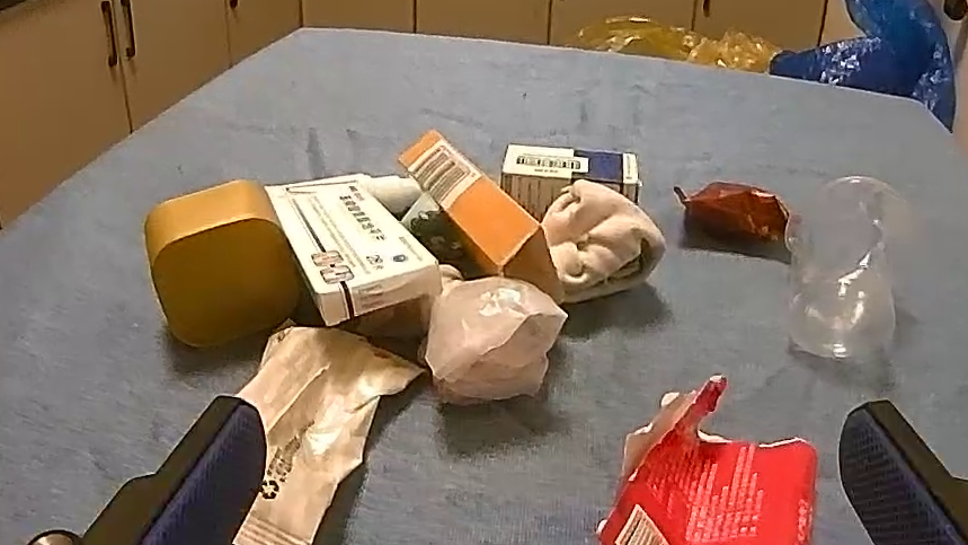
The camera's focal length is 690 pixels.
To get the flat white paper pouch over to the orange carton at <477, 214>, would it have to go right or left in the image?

Right

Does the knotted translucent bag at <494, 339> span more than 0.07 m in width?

No

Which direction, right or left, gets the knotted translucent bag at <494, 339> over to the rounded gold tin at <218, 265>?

Left

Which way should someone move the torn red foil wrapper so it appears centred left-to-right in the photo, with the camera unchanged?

Left

